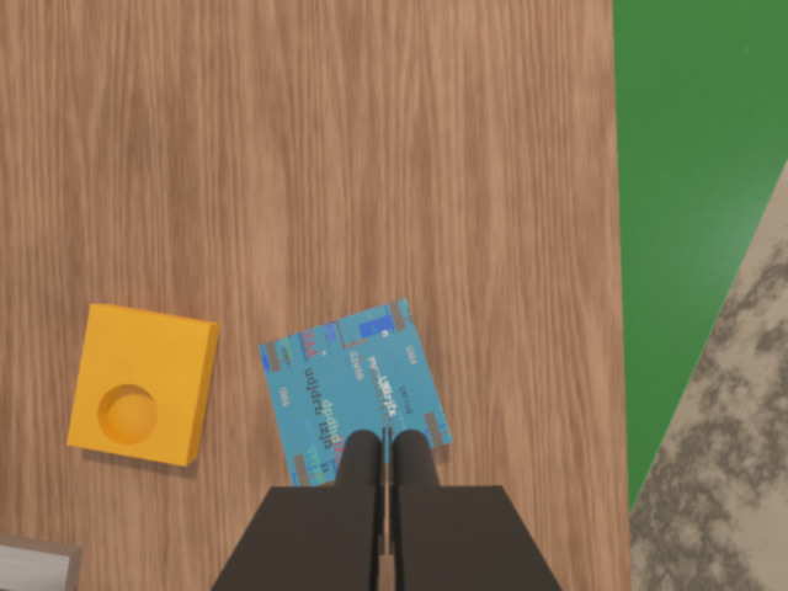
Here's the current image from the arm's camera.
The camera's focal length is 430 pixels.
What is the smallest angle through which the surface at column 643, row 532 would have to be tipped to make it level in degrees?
90°
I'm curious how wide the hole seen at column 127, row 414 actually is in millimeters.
29 mm
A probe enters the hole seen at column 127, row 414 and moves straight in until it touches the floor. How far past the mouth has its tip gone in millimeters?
7 mm
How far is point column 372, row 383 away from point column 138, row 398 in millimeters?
115 mm
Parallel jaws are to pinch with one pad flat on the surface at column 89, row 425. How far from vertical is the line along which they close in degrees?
0°
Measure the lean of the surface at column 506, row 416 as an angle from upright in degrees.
90°
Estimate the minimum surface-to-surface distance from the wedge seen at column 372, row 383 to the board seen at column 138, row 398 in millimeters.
21 mm
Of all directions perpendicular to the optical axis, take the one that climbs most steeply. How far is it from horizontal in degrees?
1°
